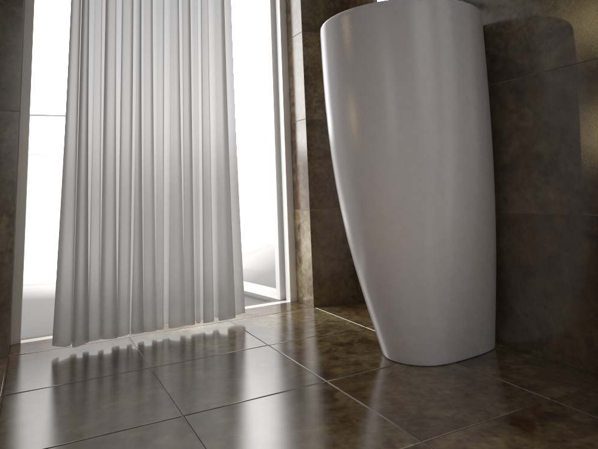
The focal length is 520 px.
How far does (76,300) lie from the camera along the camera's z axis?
5.25 feet

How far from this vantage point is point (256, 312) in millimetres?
2003

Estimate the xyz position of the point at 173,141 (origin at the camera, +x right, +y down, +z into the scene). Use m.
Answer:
(-0.42, -0.28, 1.72)

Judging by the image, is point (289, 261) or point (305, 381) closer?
point (305, 381)

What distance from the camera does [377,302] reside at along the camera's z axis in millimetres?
1388

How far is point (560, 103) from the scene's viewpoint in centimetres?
124

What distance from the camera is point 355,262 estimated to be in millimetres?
1437

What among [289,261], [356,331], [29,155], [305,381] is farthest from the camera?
[29,155]

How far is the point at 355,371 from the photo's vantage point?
4.46ft

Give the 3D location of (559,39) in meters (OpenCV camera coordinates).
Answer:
(0.65, -0.45, 1.21)

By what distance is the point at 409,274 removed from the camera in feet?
4.28

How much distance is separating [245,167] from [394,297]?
1.23 meters

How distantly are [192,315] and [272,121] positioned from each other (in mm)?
848

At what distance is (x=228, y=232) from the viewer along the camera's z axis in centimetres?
181

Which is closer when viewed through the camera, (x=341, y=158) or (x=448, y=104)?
(x=448, y=104)

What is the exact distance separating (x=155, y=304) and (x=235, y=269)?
296mm

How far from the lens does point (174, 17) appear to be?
1691 mm

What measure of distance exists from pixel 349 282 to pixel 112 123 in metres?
1.08

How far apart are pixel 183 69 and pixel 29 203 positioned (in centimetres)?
260

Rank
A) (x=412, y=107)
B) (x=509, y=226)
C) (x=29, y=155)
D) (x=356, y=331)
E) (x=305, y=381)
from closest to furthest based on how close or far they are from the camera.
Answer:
(x=412, y=107)
(x=305, y=381)
(x=509, y=226)
(x=356, y=331)
(x=29, y=155)

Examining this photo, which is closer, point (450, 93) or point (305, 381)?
point (450, 93)

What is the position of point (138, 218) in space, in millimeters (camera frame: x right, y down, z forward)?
(-512, -21, 1674)

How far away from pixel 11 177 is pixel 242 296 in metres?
0.84
